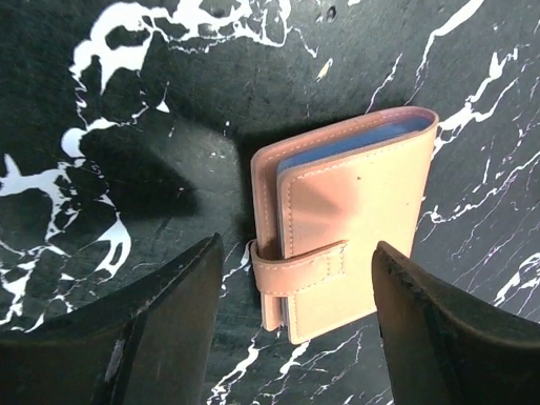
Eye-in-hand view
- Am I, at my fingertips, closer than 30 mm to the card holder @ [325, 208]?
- yes
